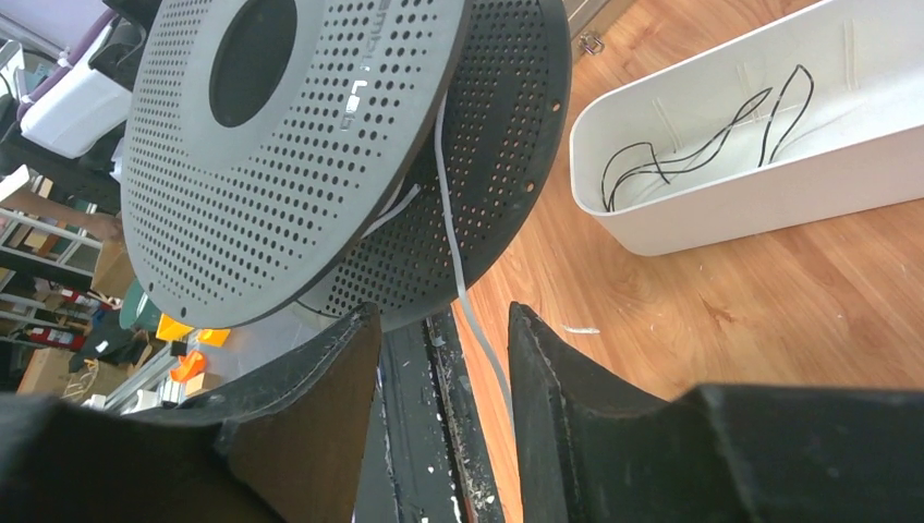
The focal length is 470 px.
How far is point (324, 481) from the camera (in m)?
0.091
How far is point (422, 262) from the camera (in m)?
0.185
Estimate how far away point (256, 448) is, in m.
0.062
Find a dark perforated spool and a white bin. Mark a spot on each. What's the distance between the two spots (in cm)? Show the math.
Dark perforated spool: at (511, 82), depth: about 17.3 cm
White bin: at (845, 169), depth: about 24.2 cm
Gap across the image: about 18.4 cm
Depth gap = 24.2 - 17.3 = 6.9 cm
Straight-line distance = sqrt(gap across the image^2 + depth gap^2) = sqrt(18.4^2 + 6.9^2) = 19.7 cm
